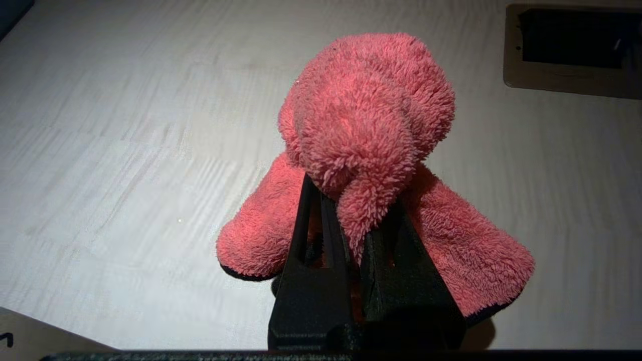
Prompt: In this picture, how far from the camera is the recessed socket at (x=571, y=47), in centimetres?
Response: approx. 36.0 cm

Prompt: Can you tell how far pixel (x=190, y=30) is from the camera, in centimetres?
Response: approx. 47.7 cm

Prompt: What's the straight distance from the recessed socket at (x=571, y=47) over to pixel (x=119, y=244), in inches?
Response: approx. 21.3 in

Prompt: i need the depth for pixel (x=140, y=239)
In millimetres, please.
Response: approx. 335 mm

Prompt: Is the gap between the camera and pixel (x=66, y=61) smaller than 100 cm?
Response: yes

